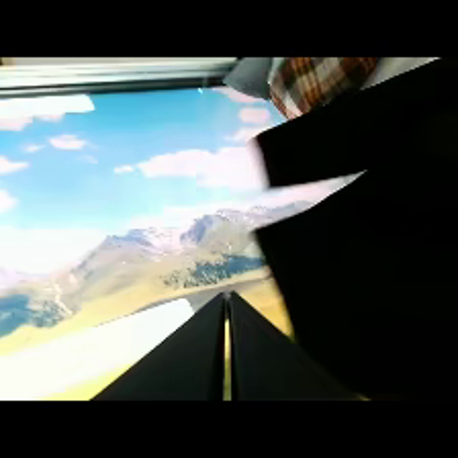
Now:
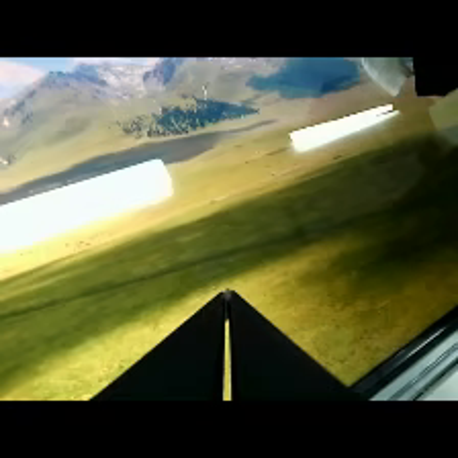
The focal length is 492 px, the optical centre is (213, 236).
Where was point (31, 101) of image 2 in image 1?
[92, 261]
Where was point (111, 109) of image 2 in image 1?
[154, 265]
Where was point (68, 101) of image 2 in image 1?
[120, 260]
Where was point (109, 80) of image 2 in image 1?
[153, 241]
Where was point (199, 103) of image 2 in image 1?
[225, 257]
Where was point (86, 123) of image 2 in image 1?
[134, 277]
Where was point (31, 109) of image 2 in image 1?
[92, 267]
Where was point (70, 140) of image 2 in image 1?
[121, 291]
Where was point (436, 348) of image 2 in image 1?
out of view
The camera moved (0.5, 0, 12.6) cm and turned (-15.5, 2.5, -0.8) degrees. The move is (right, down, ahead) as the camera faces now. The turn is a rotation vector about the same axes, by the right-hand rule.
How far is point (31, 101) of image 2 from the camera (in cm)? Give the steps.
Same point in image 1: (92, 261)
Lens distortion: small
With the camera's turn undone = (92, 261) rotated by (15.5, -2.5, 0.8) degrees = (66, 124)
Shift in x = 66 - 31 = 35 px
Pixels from centre = 66 - 213 = -147 px
Depth = (focal length * move right - pixels from centre * move ahead) / shift = (492 * 0.5 - (-147) * 12.6) / 35 = (246 - (-1852.2)) / 35 = 2098.2 / 35 = 59.9 cm
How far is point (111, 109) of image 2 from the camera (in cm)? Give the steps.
Same point in image 1: (154, 265)
Lens distortion: small
With the camera's turn undone = (154, 265) rotated by (15.5, -2.5, 0.8) degrees = (131, 129)
Shift in x = 131 - 111 = 20 px
Pixels from centre = 131 - 213 = -82 px
Depth = (focal length * move right - pixels from centre * move ahead) / shift = (492 * 0.5 - (-82) * 12.6) / 20 = (246 - (-1033.2)) / 20 = 1279.2 / 20 = 64.0 cm
